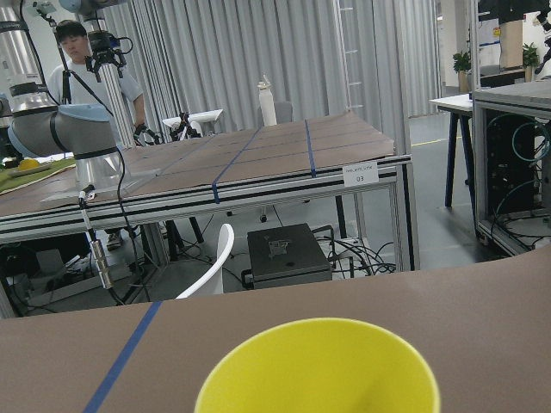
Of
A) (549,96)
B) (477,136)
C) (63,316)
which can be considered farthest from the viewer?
(477,136)

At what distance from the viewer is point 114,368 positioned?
308mm

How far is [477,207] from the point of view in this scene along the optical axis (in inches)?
87.07

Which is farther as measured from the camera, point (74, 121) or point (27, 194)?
point (27, 194)

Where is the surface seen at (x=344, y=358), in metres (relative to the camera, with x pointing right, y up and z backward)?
(0.033, -0.071, -0.189)

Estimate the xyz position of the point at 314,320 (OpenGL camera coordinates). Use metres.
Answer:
(0.019, -0.053, -0.190)

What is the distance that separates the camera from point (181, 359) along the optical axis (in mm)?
305

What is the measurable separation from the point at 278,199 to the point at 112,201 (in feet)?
1.393

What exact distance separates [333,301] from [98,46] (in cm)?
156.0

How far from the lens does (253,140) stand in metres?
1.688

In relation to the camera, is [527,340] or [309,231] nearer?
[527,340]

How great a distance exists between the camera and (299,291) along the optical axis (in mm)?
369

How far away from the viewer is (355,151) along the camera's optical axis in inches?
42.53

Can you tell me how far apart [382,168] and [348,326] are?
811 mm

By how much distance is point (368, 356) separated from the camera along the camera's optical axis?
0.182 meters

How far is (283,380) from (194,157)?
138.3cm

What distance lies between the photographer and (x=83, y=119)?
111.2cm

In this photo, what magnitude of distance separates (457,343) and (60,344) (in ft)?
1.072

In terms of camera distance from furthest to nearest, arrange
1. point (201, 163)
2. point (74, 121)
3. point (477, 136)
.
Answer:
1. point (477, 136)
2. point (201, 163)
3. point (74, 121)

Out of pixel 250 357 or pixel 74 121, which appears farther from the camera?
pixel 74 121

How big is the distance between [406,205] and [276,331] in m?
0.857

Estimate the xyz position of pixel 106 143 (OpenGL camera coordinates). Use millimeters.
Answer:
(-491, 189, -1160)

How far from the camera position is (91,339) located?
353mm
